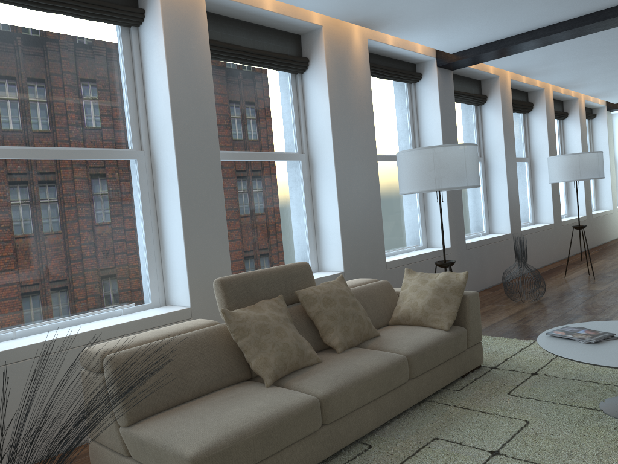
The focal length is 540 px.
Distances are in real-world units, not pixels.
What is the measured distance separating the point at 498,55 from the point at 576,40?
0.94 metres

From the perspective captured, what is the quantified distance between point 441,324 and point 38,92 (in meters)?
3.11

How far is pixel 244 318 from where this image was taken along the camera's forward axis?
119 inches

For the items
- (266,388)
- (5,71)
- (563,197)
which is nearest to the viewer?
(266,388)

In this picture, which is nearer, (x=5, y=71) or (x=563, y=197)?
(x=5, y=71)

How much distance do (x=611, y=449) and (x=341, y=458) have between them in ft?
4.30

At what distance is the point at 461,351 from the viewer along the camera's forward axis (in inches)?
146

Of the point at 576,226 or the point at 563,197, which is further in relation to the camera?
the point at 563,197

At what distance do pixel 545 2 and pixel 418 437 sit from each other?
410 cm

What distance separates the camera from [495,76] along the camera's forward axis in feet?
25.8

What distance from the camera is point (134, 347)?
8.85 ft

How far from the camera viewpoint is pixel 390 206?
6311mm

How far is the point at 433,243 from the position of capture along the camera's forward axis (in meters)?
6.81

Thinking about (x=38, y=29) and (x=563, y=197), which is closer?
(x=38, y=29)

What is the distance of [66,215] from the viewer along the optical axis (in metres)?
3.57

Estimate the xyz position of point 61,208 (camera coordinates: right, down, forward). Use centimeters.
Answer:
(-164, -16, 355)

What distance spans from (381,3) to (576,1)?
191cm

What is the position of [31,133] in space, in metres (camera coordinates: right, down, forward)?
(-1.80, -0.64, 3.46)

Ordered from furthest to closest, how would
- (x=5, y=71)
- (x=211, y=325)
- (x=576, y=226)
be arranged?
(x=576, y=226)
(x=5, y=71)
(x=211, y=325)

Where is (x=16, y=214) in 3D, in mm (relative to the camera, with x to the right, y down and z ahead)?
(-1828, -111, 3346)

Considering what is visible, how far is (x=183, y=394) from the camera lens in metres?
2.69

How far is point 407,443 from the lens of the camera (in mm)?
2853

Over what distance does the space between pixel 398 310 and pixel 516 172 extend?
5.14 m
